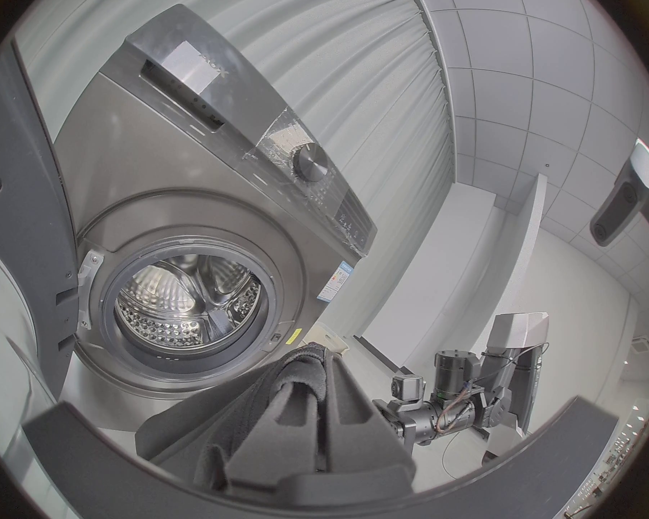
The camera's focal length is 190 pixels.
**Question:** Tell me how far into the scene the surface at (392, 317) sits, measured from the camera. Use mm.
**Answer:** 2487 mm or so.

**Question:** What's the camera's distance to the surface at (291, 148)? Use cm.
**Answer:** Somewhere near 24 cm.

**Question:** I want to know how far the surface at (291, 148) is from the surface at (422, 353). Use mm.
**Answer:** The distance is about 2826 mm.

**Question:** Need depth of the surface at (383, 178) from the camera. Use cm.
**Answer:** About 133 cm.

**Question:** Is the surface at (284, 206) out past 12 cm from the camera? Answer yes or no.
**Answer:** Yes.

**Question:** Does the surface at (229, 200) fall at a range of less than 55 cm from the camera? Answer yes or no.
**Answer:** Yes.

